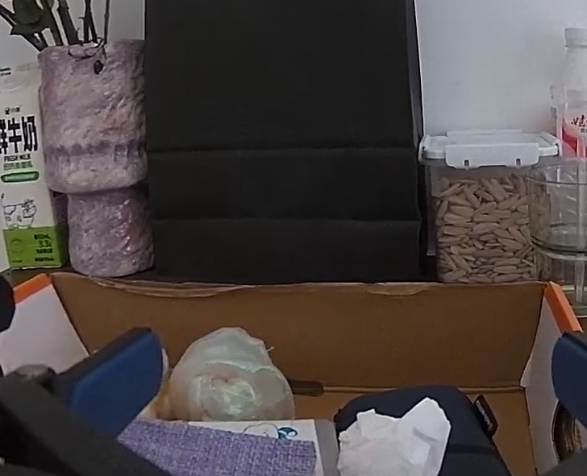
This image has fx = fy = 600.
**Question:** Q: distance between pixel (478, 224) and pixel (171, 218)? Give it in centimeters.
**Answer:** around 28.7 centimeters

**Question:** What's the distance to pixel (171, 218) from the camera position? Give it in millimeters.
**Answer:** around 574 millimeters

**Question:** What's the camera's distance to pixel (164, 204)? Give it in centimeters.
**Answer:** around 57.2 centimeters

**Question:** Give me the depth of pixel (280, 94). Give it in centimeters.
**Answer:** around 51.5 centimeters

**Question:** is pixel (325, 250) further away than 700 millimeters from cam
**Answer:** no

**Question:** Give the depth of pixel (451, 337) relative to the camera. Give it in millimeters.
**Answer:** around 336 millimeters

